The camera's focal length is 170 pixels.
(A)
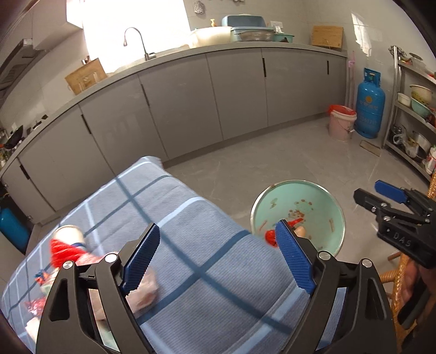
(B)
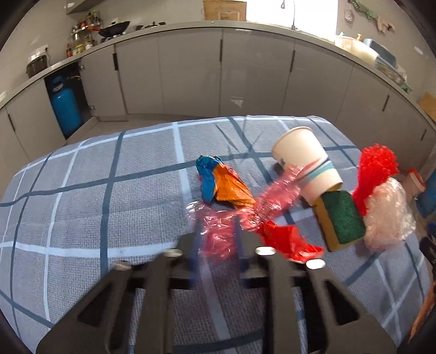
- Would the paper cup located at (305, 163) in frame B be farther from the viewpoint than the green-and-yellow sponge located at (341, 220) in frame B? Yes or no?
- yes
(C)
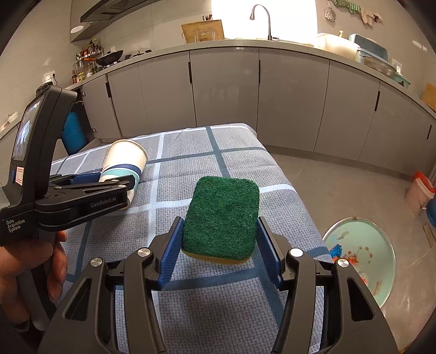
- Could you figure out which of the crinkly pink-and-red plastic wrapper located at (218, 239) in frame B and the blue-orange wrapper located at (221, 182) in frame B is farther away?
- the blue-orange wrapper
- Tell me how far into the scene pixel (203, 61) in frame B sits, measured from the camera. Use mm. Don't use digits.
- eight hundred sixty-eight millimetres
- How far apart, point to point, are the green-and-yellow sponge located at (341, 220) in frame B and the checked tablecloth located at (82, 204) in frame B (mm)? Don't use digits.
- three hundred nineteen millimetres
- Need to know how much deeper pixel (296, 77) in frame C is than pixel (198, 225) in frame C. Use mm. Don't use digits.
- six hundred fifty-nine millimetres
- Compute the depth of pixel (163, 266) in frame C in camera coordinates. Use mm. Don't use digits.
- sixty-nine millimetres
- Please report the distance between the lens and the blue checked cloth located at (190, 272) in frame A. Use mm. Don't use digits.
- one hundred eighty-five millimetres
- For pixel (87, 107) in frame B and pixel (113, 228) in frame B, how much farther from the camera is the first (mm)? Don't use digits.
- one thousand sixty-two millimetres
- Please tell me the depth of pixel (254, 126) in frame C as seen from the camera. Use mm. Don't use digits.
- one thousand sixty-three millimetres
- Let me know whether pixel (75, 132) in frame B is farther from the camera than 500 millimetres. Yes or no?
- yes
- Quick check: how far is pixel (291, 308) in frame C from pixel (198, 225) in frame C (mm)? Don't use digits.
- eighty-four millimetres
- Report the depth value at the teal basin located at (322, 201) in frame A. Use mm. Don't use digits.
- three hundred fifty-nine millimetres
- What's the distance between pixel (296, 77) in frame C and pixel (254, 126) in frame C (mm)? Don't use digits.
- four hundred thirty-one millimetres
